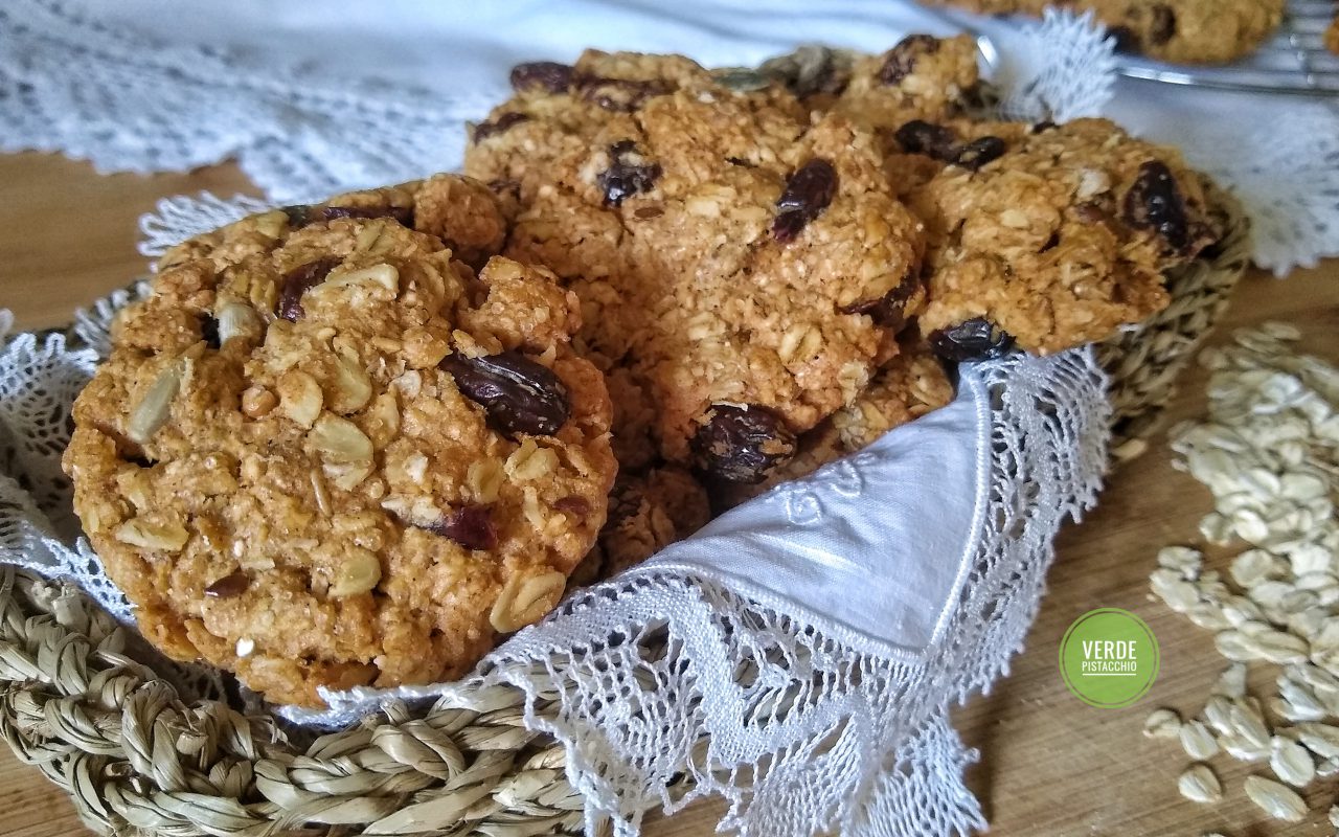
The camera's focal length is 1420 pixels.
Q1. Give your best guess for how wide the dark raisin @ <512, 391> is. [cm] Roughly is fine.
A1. 1 centimetre.

